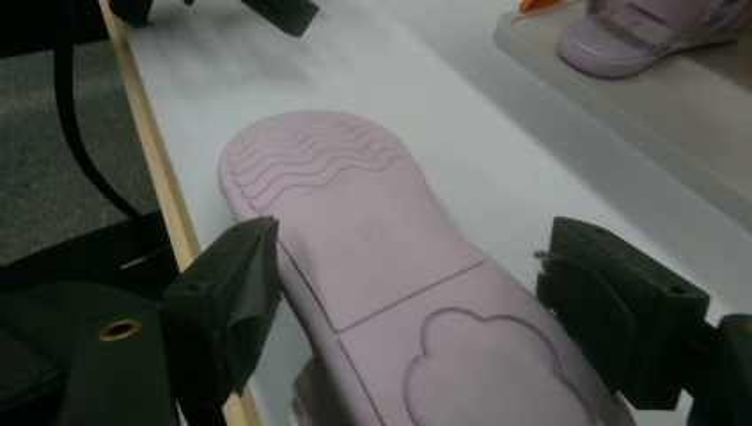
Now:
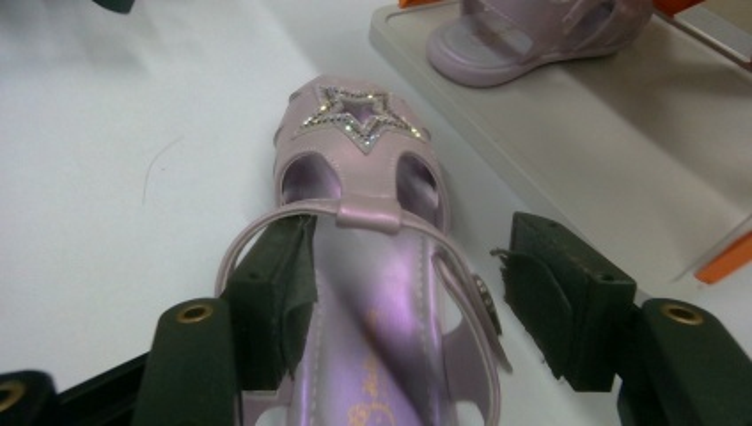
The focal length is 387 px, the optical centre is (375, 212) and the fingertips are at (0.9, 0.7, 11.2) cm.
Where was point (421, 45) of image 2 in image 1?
[550, 44]
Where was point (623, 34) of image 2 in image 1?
[747, 20]
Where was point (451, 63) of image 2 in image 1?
[588, 56]
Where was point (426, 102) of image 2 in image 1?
[562, 95]
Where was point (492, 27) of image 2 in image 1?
[618, 23]
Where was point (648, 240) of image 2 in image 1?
out of view
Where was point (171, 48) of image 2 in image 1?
[327, 62]
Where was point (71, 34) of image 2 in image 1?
[246, 56]
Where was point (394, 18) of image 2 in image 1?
[518, 23]
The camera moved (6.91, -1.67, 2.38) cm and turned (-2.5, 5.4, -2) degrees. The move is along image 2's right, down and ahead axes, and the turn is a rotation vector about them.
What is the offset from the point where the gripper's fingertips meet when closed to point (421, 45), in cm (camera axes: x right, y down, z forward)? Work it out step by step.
In image 1: (550, 44)
Lens distortion: small
With the camera's turn undone = (550, 44) rotated by (2.5, -5.4, 2) degrees = (516, 36)
Shift in x = 516 − 421 = 95 px
Pixels from centre = 516 − 375 = 141 px
Depth = (focal length × move right − pixels from centre × move ahead) ÷ shift = (387 × 6.91 − 141 × 2.38) ÷ 95 = (2674.17 − 335.58) ÷ 95 = 2338.59 ÷ 95 = 24.6 cm
Right of the camera = (x − centre x) × depth ÷ focal length = (421 − 375) × 24.6 ÷ 387 = 2.9 cm
Down from the camera = (y − centre y) × depth ÷ focal length = (45 − 212) × 24.6 ÷ 387 = -10.6 cm
From the fingertips = (right, down, depth) − fingertips = (2.9, -10.6, 24.6) − (0.9, 0.7, 11.2) = (2.0, -11.3, 13.4) cm
Between the fingers? no
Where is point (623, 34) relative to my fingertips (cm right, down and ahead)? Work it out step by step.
In image 1: (747, 20)
Lens distortion: small
With the camera's turn undone = (747, 20) rotated by (2.5, -5.4, 2) degrees = (695, 27)
Shift in x = 695 − 623 = 72 px
Pixels from centre = 695 − 375 = 320 px
Depth = (focal length × move right − pixels from centre × move ahead) ÷ shift = (387 × 6.91 − 320 × 2.38) ÷ 72 = (2674.17 − 761.6) ÷ 72 = 1912.57 ÷ 72 = 26.6 cm
Right of the camera ≈ 17.3 cm
Down from the camera ≈ -12.3 cm
From the fingertips = (right, down, depth) − fingertips = (17.3, -12.3, 26.6) − (0.9, 0.7, 11.2) = (16.4, -13.0, 15.4) cm
Between the fingers? no
